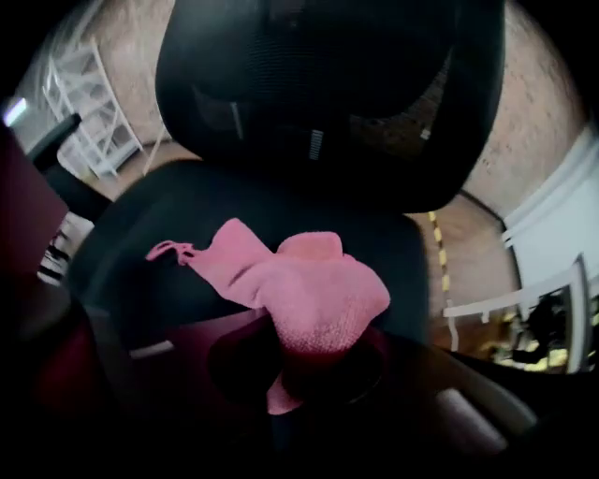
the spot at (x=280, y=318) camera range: 7.7 centimetres.
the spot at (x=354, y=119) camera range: 11.1 centimetres.
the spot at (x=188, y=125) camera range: 15.9 centimetres.
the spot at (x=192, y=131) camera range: 16.8 centimetres.
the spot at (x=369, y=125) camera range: 11.1 centimetres.
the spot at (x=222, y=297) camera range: 11.1 centimetres.
